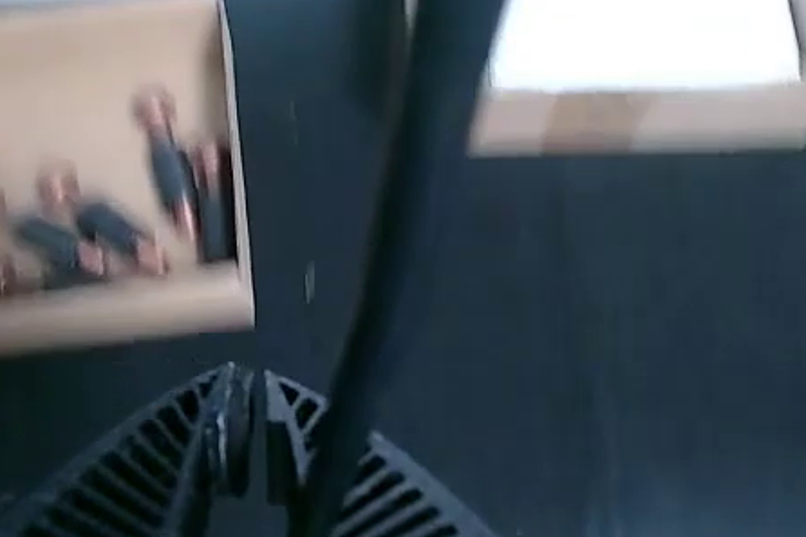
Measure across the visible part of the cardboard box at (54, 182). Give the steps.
Real size ≈ 16.8 cm
Edge pixels: (39, 10), (69, 345)
Apparent size = √((69 − 39)² + (345 − 10)²) = 336 px
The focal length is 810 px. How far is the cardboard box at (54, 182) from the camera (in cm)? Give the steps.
Distance from the camera = focal length × real size / apparent size = 810 × 16.8 / 336 = 40.5 cm
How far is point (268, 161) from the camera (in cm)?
41.3
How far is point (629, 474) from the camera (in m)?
0.337
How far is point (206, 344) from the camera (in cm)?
37.7
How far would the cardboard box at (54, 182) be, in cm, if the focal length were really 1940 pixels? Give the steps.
Distance from the camera = focal length × real size / apparent size = 1940 × 16.8 / 336 = 97.0 cm
